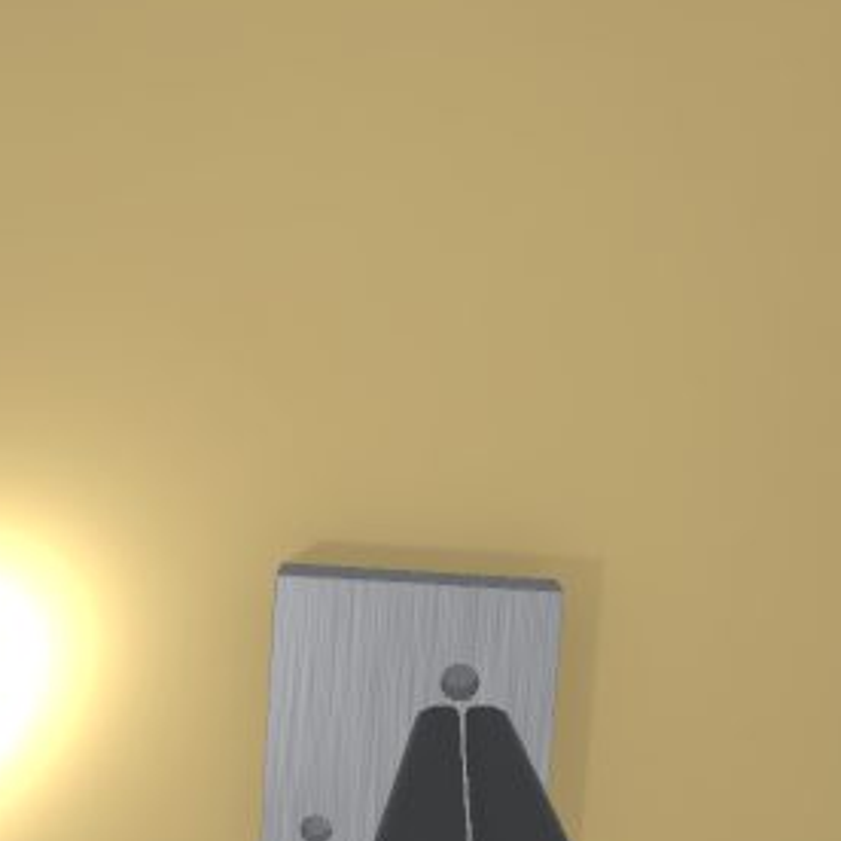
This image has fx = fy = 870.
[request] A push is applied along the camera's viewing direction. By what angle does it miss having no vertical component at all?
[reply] 84 deg
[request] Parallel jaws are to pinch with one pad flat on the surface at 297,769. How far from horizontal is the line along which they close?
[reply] 90 deg
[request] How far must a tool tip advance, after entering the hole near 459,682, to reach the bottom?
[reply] 0.010 m
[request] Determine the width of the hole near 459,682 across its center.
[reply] 0.012 m
